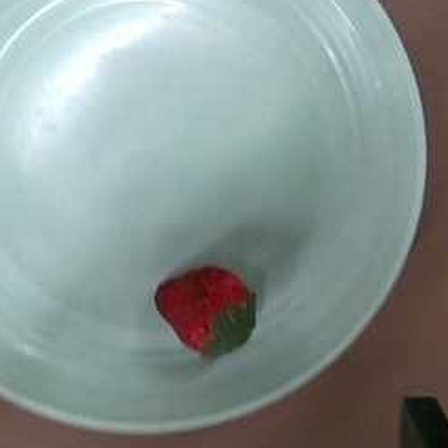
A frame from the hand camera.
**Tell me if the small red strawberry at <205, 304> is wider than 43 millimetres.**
no

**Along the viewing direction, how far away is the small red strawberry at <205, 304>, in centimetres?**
25.4 centimetres

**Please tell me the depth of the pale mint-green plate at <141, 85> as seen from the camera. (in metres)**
0.266 metres

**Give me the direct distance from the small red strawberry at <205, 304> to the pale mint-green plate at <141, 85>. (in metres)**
0.084 metres

